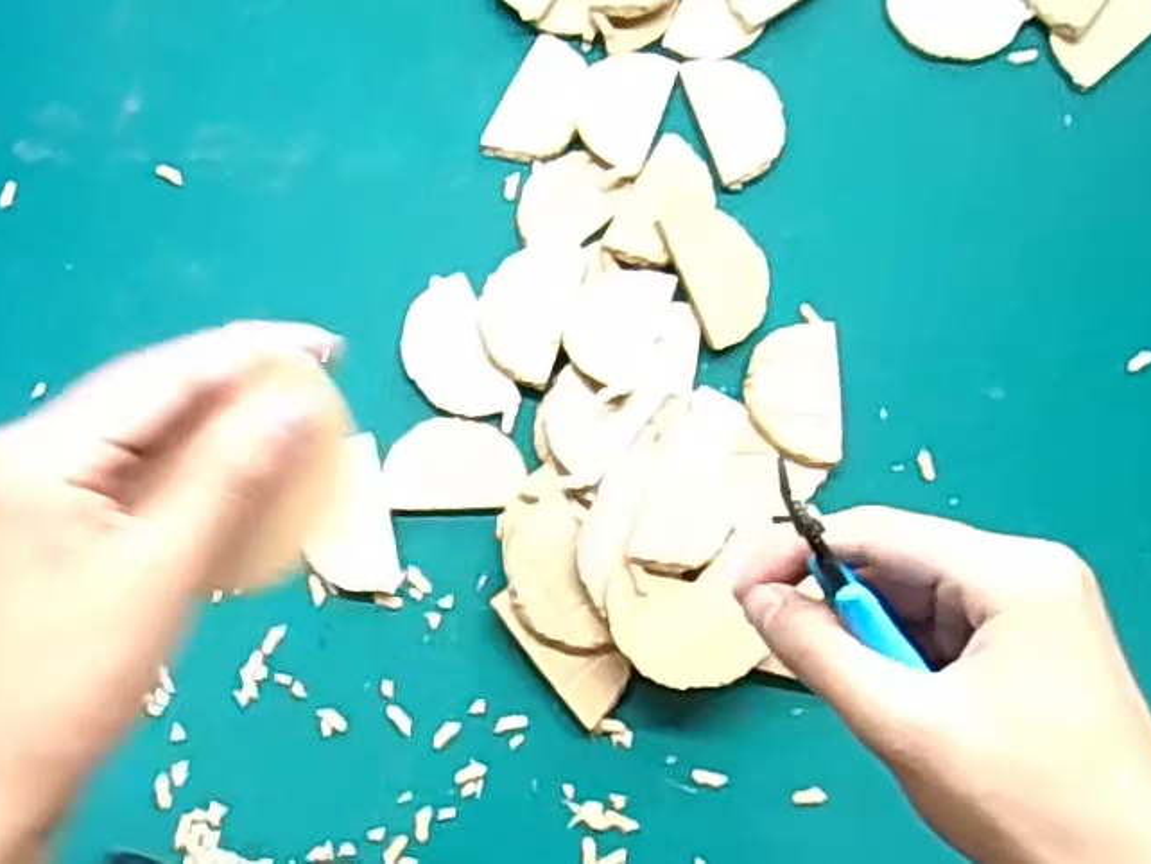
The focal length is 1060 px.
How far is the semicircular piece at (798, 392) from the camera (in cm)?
50.1
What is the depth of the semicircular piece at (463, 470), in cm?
49.5
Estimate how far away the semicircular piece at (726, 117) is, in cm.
53.5
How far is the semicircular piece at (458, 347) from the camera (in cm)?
50.8
